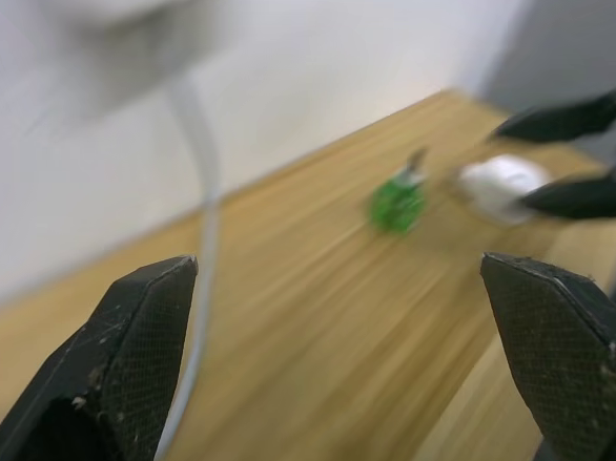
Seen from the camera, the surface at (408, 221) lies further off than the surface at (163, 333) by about 11.1 in.
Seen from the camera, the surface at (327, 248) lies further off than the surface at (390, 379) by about 2.6 in.
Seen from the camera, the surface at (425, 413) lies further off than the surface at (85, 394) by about 8.2 in.
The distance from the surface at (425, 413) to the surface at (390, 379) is 1.2 in.
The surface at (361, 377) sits 10.9 in from the camera.
